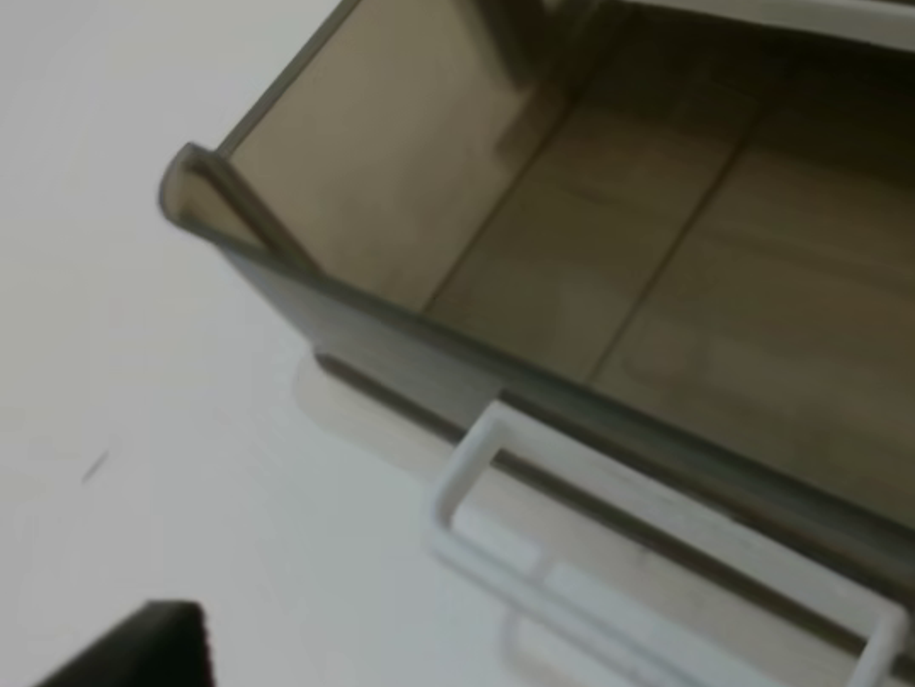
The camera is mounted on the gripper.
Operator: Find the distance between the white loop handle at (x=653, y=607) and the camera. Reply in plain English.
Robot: Somewhere near 29.8 centimetres.
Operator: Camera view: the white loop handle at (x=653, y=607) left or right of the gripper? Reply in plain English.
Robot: My answer: right.
